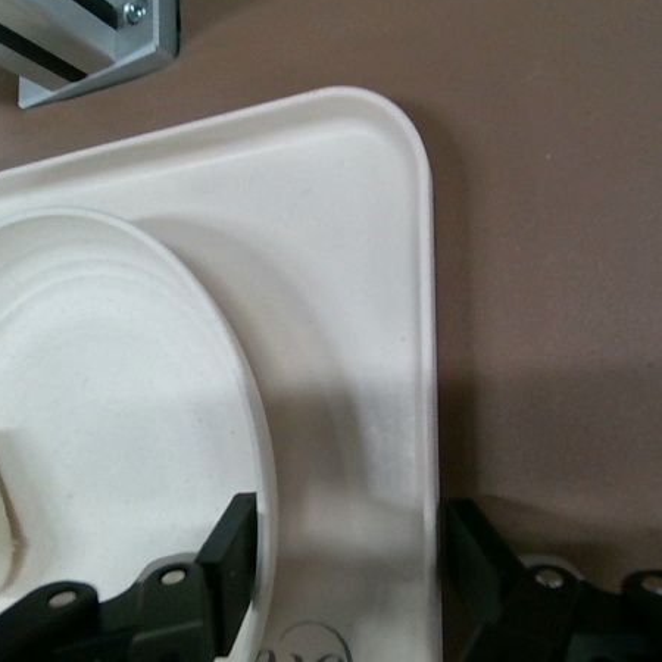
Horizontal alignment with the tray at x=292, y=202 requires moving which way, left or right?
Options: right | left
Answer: left
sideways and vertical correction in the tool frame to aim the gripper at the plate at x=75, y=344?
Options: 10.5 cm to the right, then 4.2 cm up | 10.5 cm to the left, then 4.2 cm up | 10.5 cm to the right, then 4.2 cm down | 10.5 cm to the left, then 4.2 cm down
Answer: 10.5 cm to the left, then 4.2 cm up
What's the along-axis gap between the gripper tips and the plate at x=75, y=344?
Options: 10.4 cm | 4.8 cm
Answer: 4.8 cm
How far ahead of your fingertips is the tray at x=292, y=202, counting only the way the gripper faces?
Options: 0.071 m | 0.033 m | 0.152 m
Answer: 0.033 m
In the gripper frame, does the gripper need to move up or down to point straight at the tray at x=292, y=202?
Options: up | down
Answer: up
